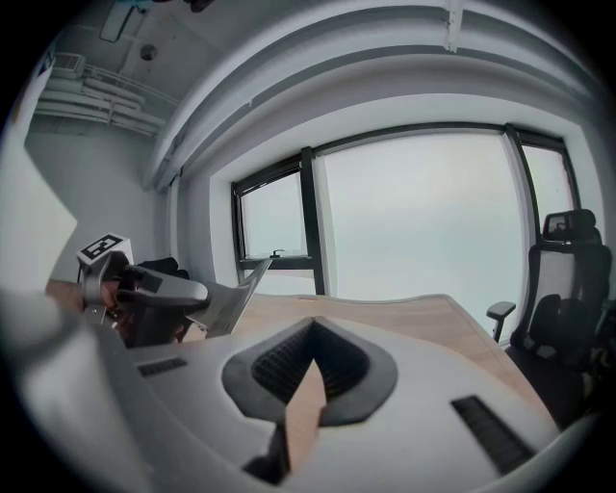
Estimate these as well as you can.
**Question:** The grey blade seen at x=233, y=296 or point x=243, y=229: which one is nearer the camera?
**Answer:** grey blade seen at x=233, y=296

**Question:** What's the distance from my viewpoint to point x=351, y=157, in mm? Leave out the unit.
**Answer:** 993

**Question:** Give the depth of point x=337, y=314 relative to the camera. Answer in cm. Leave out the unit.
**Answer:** 55.4

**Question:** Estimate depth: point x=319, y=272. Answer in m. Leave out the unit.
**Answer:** 1.056

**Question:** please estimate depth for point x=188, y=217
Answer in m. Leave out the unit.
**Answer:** 1.478

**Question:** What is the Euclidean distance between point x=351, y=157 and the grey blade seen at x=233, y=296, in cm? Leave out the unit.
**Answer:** 117.6

